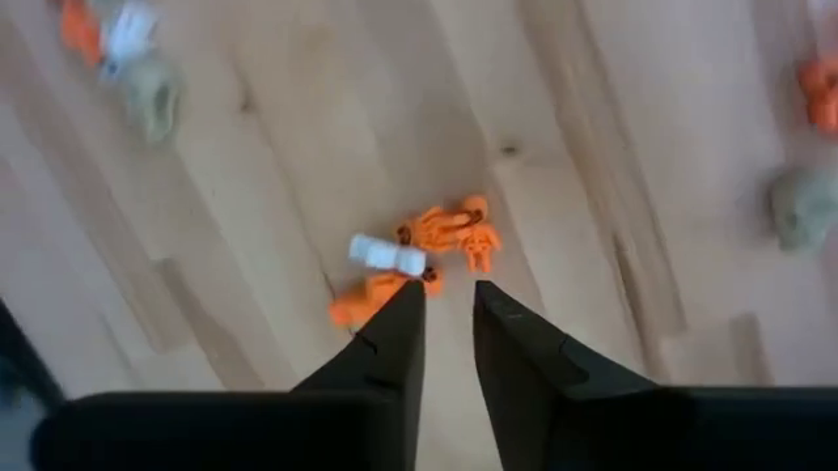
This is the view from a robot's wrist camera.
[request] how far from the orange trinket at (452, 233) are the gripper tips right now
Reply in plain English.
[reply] Measured at the fingertips, my distance to the orange trinket at (452, 233) is 7.5 centimetres.
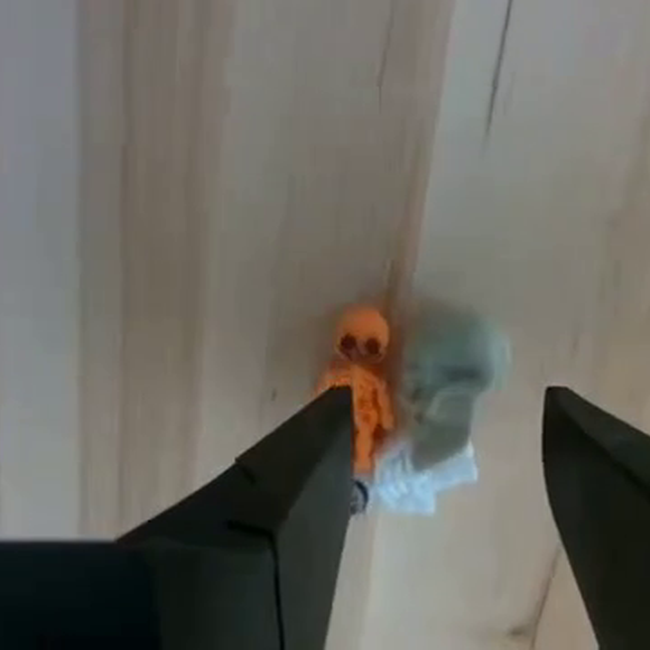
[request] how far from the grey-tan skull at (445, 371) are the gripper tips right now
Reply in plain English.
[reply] Measured at the fingertips, my distance to the grey-tan skull at (445, 371) is 1.5 centimetres.
